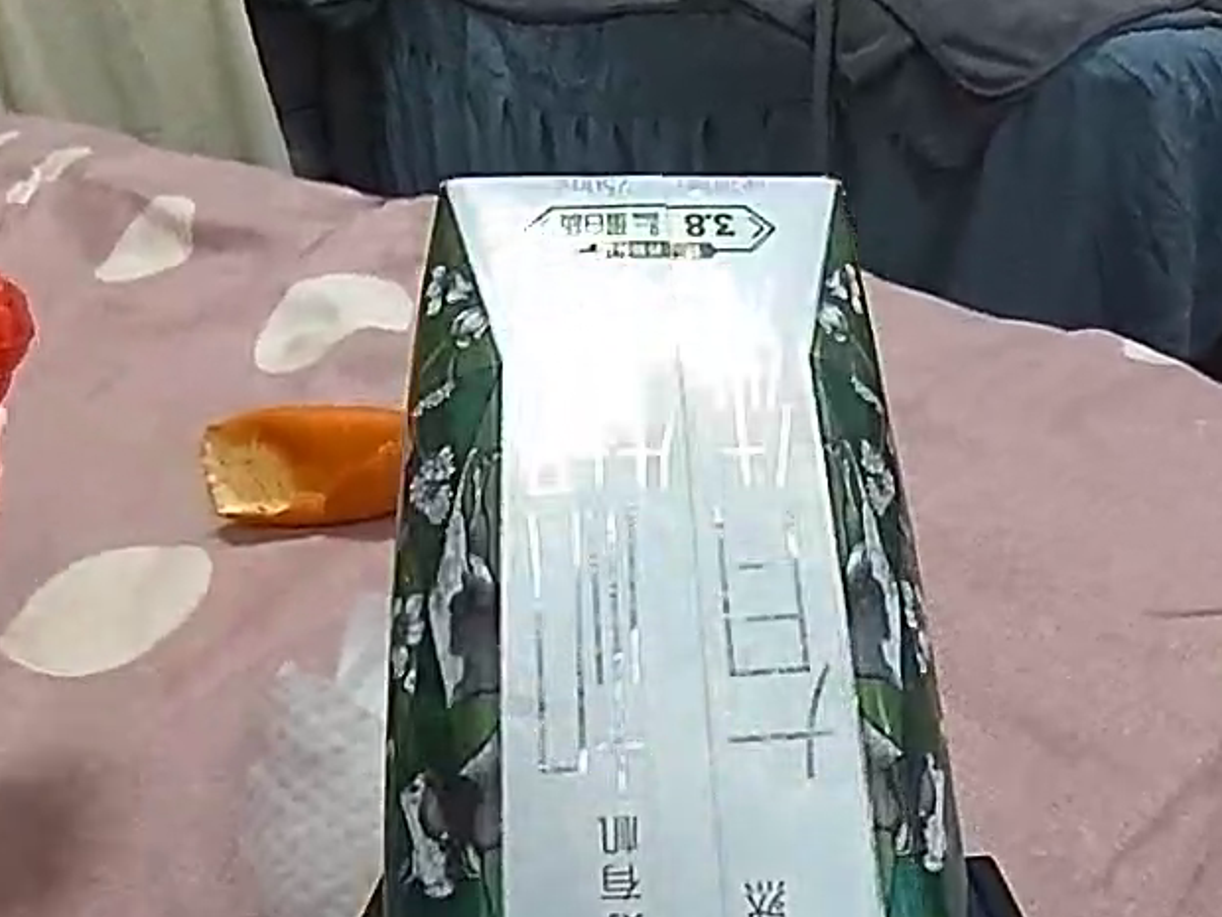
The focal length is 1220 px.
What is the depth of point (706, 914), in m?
0.088
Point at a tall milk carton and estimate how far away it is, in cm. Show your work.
Position in the image: (677, 781)
Edges: (384, 814), (955, 798)
Size in pixels = sqrt((955 - 384)**2 + (814 - 798)**2) = 571 px
True size ~ 4.6 cm
Distance = focal length * true size / size in pixels = 1220 * 4.6 / 571 = 9.8 cm
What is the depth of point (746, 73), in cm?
94.2
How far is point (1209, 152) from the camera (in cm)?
83.8
